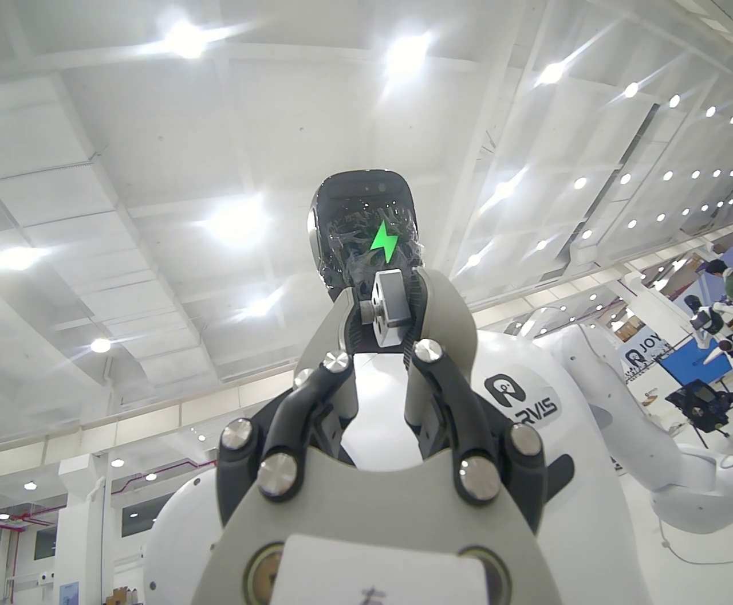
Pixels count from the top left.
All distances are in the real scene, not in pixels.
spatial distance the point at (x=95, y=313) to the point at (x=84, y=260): 96 cm.
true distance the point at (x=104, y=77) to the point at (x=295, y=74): 206 cm.
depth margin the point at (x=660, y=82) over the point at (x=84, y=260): 52 cm.
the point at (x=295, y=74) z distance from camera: 296 cm.
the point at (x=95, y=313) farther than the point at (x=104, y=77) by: 127 cm.
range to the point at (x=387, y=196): 38 cm.
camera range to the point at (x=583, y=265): 614 cm.
